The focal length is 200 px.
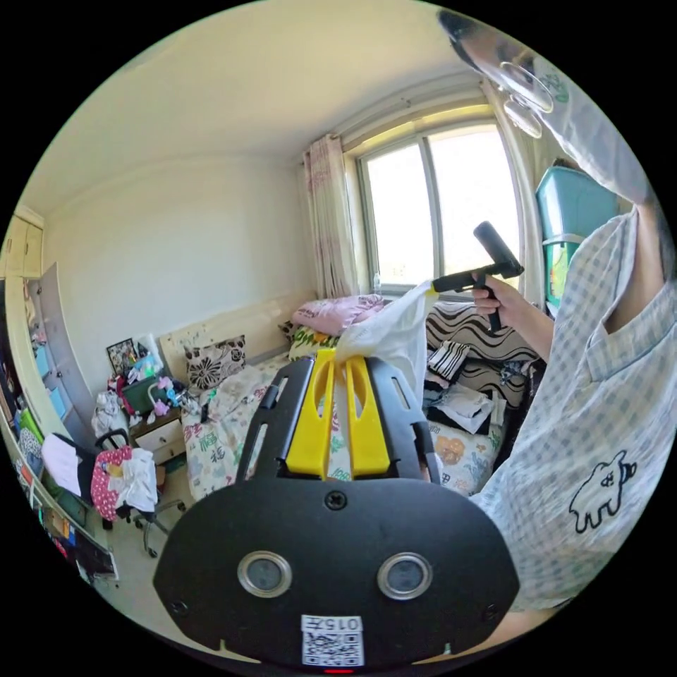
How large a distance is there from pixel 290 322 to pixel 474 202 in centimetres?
234.0

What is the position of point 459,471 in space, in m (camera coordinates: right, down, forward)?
(0.569, 0.615, 0.746)

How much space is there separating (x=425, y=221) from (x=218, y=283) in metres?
2.31

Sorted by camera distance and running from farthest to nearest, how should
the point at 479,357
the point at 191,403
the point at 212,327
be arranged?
1. the point at 212,327
2. the point at 191,403
3. the point at 479,357

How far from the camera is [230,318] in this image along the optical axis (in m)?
2.13

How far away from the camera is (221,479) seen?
0.86 m

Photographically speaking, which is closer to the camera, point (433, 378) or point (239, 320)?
point (433, 378)

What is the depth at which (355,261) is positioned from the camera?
2.05 metres

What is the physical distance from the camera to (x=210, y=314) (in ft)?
6.57

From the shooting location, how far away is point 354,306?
1.76 meters

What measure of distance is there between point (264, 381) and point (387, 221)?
212.1 cm

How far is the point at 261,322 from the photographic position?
2.33 meters

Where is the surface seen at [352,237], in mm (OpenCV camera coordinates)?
(105, -1154, 1949)

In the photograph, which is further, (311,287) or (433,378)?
(311,287)

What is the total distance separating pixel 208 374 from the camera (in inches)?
68.61

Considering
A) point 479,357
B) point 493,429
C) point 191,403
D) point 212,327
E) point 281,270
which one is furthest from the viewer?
point 281,270

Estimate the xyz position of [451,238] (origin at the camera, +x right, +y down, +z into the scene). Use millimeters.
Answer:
(983, -960, 1471)

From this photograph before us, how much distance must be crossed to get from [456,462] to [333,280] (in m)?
2.13

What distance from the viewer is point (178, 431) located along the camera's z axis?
4.574ft

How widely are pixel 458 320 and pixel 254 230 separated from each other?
7.922 feet

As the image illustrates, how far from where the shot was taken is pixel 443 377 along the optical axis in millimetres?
1122

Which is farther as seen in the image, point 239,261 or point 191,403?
point 239,261

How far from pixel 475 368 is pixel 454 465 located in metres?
0.68
